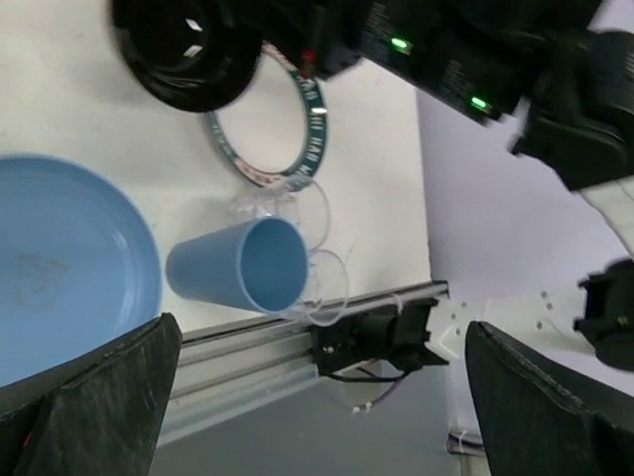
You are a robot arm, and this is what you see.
For the log: distance between the surface at (127, 375) and the surface at (615, 207)? -> 0.318 m
Compute the norm of the vector from the surface at (438, 153) to the surface at (263, 93). -> 0.438 m
Report the depth value at the surface at (447, 120). -> 0.941 m
How far does the camera sit from the surface at (127, 375)? -> 0.114 m
Could you work out the distance between the surface at (600, 221) and the surface at (127, 309)? -> 0.696 m
Tell me which of the surface at (615, 207) and the surface at (600, 221) sits nearer to the lens. -> the surface at (615, 207)
Depth-wise, how much farther is the surface at (438, 153) than the surface at (127, 309)? -> 0.486 m
How far does the camera sit from the surface at (263, 93)? -> 0.630 m
